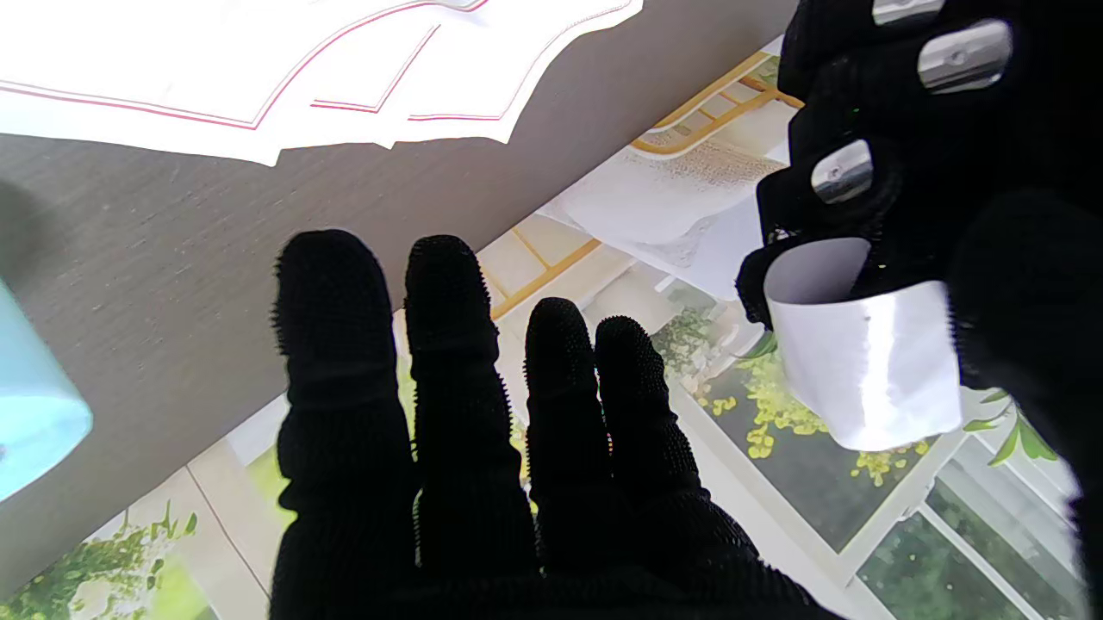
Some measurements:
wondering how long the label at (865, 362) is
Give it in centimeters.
approximately 4.3 centimetres
